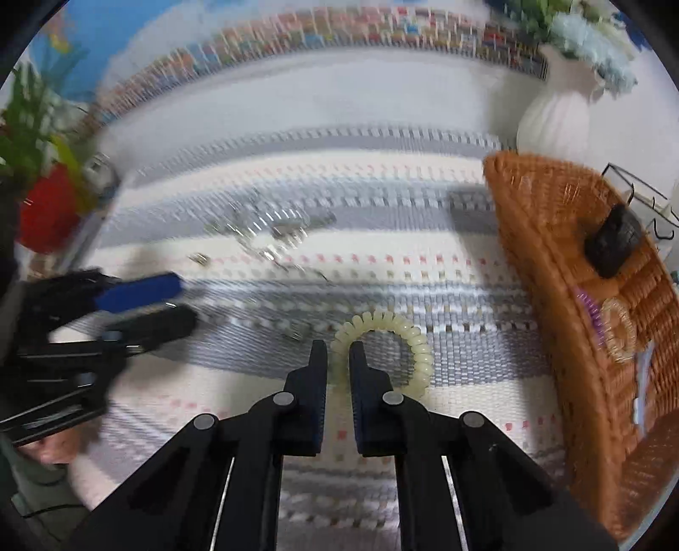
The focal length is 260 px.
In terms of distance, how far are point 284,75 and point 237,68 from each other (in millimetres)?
65

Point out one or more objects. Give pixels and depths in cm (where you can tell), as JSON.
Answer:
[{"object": "wicker basket", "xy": [535, 237], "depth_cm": 11.2}, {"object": "pale coiled hair tie", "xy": [384, 339]}, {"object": "woven mat", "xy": [446, 262], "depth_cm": 18.6}]

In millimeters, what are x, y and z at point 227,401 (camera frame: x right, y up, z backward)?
(-72, -77, -146)

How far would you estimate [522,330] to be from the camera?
14.9cm

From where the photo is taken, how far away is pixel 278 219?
0.23m

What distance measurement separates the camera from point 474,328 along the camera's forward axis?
15.6 centimetres

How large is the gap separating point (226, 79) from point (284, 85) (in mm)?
83

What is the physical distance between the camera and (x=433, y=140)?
0.27 metres

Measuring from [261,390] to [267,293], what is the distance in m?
0.07

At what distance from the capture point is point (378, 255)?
0.647 feet

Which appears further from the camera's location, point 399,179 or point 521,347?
point 399,179

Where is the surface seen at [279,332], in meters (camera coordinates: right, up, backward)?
(-0.039, -0.034, -0.170)

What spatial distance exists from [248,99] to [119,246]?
0.26 m

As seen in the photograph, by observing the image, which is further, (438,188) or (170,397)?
(438,188)

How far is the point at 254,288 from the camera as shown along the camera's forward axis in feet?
0.63

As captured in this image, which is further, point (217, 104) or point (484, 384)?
point (217, 104)

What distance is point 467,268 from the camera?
18.2cm

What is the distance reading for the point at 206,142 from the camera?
1.067ft
